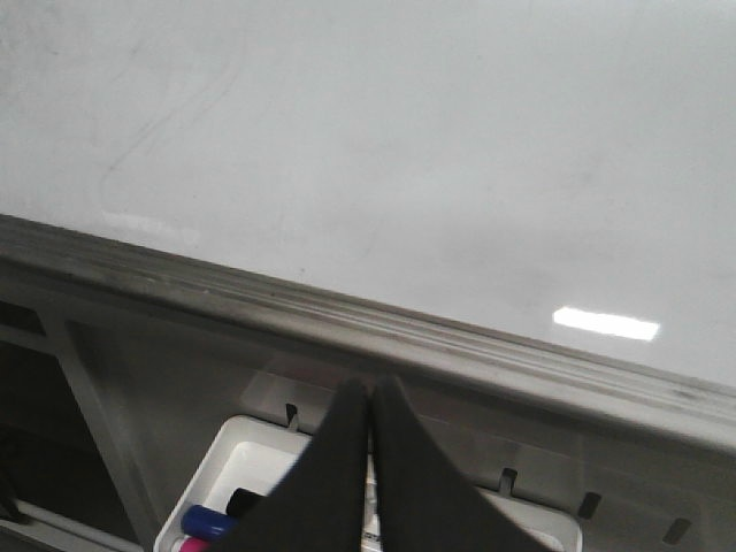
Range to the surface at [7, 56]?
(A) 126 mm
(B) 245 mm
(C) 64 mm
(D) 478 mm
(B) 245 mm

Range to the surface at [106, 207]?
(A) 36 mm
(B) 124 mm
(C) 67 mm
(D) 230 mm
(D) 230 mm

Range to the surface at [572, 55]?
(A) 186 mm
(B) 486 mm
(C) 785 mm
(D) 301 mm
(A) 186 mm

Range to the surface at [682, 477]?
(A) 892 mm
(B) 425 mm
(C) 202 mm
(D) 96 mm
(C) 202 mm

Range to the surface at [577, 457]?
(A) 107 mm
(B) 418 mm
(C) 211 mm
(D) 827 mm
(C) 211 mm

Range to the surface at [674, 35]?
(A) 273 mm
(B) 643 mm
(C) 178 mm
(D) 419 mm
(C) 178 mm

